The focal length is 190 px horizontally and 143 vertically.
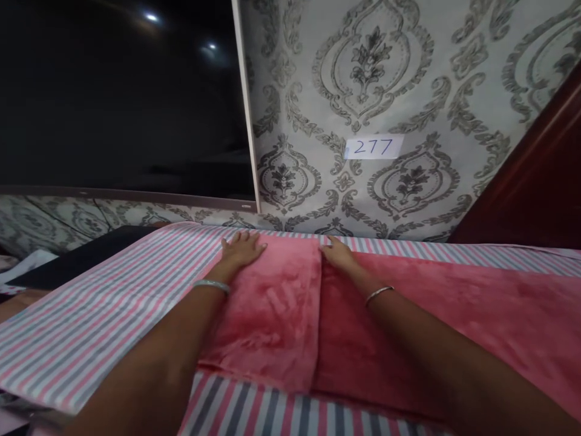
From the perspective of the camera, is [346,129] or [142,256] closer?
[346,129]

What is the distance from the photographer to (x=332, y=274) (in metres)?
0.457

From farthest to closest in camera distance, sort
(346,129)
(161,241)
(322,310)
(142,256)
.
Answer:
1. (161,241)
2. (142,256)
3. (346,129)
4. (322,310)

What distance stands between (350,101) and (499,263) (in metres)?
0.665

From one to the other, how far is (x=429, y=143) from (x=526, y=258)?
0.509 meters

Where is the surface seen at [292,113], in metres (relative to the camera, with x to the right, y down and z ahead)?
(0.003, -0.325, 0.466)

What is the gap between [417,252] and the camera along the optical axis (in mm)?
570

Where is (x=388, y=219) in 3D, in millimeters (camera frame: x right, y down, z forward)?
(312, 8, 631)

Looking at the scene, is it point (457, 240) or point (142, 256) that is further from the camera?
point (457, 240)

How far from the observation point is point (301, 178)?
1.872 feet

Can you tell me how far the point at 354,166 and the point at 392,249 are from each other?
333 mm

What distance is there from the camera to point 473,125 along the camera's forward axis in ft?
1.454

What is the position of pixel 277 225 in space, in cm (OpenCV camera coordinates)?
(-4.7, 3.6, 70.3)

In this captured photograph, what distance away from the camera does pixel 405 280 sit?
44.1 cm

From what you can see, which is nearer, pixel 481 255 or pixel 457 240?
pixel 481 255

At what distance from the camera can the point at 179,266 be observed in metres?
0.500

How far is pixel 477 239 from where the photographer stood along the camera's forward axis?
0.604 m

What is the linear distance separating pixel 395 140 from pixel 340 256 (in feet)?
1.255

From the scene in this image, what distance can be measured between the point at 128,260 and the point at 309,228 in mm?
559

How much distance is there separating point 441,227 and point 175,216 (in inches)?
37.01

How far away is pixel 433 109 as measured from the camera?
43.0 centimetres

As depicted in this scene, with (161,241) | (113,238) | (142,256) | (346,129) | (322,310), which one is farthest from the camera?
(113,238)

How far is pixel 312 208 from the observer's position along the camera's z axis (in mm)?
634
